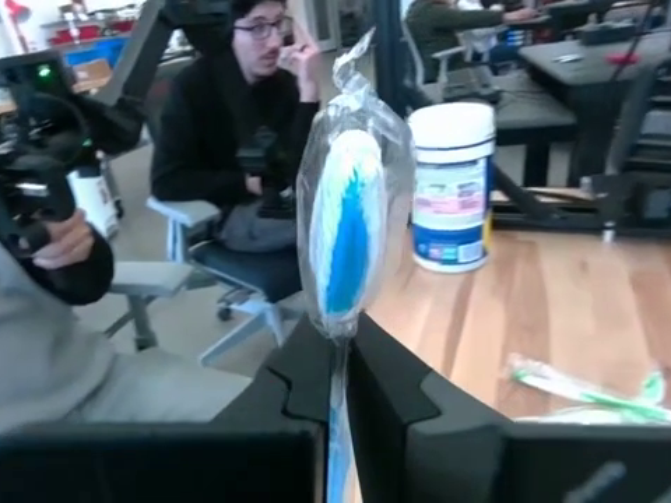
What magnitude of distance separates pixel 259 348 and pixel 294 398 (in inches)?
72.79

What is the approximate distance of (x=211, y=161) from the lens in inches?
53.04

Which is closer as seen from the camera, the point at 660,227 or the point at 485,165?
the point at 485,165

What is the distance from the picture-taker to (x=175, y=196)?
127.7cm

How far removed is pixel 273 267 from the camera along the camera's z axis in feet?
4.656

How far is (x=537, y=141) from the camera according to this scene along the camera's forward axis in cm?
107.7

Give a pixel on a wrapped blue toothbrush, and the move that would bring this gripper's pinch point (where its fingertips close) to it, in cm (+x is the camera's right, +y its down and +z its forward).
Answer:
(340, 245), offset (0.1, -2.0, -3.0)

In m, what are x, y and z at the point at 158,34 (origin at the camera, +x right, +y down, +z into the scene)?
(-0.234, -0.288, 0.580)

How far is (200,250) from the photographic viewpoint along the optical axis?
1.530 meters

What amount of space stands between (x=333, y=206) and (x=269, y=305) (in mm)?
1732

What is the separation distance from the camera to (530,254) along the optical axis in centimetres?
67.9

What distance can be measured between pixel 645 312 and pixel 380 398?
1.921ft

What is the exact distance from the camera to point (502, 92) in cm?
128.4

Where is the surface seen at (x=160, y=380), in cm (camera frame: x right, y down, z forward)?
(-32.1, 23.7, 80.1)

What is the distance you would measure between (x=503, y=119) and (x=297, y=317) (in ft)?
3.663

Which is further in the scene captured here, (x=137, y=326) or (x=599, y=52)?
(x=599, y=52)

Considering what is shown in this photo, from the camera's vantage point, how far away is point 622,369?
18.53 inches

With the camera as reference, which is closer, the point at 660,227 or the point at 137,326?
the point at 660,227
